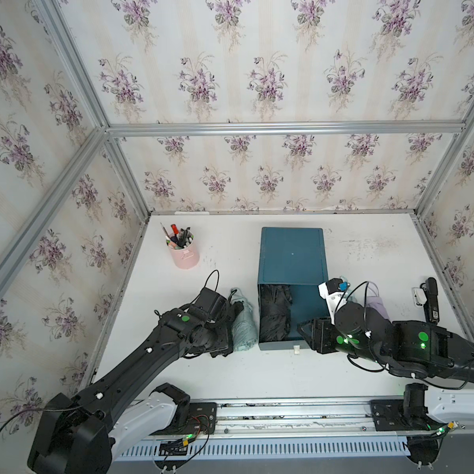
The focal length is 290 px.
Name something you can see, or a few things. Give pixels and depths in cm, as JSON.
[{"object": "aluminium front rail", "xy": [231, 419], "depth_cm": 76.2}, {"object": "black stapler device", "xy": [426, 296], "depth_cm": 93.9}]
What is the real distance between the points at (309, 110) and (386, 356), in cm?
78.7
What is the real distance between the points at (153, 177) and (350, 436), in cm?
107.8
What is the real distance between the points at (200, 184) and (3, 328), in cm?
73.8
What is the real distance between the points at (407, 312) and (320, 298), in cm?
48.3
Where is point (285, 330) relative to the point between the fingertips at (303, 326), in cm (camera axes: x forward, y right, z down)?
3.9, -3.9, 2.2
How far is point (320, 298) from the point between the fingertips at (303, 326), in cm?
9.1
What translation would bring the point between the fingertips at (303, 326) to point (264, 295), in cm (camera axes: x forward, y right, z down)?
8.9, -9.1, -5.4
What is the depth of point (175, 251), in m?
0.976
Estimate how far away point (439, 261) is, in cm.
113.8
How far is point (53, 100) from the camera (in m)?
0.757
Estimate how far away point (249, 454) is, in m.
0.703
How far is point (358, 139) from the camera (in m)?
1.034
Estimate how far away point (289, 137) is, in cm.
102.9
